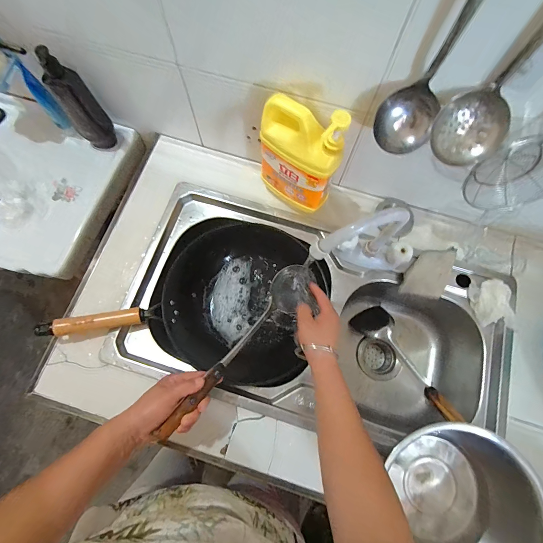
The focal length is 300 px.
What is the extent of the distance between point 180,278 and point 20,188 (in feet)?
1.367

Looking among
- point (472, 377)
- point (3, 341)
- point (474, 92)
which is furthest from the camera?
point (3, 341)

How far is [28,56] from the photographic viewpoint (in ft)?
1.842

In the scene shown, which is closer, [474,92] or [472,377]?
[474,92]

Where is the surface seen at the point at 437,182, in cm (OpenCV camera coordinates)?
(33.1, -17.7, 59.0)

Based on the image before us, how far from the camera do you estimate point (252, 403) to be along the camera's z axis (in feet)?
1.765

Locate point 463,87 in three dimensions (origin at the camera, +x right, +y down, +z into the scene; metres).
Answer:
(0.250, -0.239, 0.384)

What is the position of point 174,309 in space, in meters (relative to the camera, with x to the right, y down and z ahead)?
(-0.195, 0.075, 0.595)

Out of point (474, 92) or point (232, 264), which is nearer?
point (474, 92)

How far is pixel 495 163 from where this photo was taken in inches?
18.81

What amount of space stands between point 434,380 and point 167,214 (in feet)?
2.310

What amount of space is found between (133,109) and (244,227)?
15.42 inches

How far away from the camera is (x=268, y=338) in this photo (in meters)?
0.637

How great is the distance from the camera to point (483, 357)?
580mm

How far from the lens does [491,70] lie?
1.171 feet

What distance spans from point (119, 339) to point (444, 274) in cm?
65.1

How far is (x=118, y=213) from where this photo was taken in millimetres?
636

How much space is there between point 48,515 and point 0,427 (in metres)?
1.282

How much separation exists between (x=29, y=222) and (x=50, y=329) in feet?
0.978

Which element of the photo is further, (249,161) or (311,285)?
(249,161)

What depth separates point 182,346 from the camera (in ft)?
1.889

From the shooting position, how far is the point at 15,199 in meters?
0.649

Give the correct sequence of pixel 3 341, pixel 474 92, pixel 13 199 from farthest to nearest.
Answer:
pixel 3 341 → pixel 13 199 → pixel 474 92
